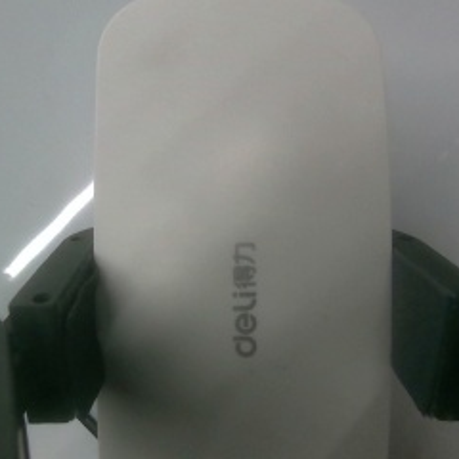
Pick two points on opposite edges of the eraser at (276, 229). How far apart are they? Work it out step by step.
Physical span ≈ 6.2 cm
Opposite edges: (94, 229), (391, 229)
Span in the image = 391 - 94 = 297 px
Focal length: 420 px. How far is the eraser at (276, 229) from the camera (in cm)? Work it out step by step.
Depth = focal length * physical span / span in the image = 420 * 6.2 / 297 = 8.8 cm
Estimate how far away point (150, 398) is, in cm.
8.5
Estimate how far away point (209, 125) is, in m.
0.086
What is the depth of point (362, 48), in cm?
8.6
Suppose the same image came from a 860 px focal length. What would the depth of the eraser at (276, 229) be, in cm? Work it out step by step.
Depth = focal length * physical span / span in the image = 860 * 6.2 / 297 = 18.0 cm
